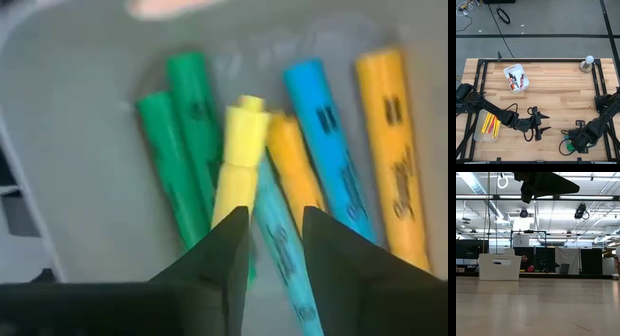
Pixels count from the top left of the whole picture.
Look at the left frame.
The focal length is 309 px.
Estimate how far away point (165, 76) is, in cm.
15.3
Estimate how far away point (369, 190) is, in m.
0.157
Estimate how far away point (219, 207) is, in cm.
13.4
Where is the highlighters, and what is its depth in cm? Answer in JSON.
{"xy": [393, 174], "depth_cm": 14.0}
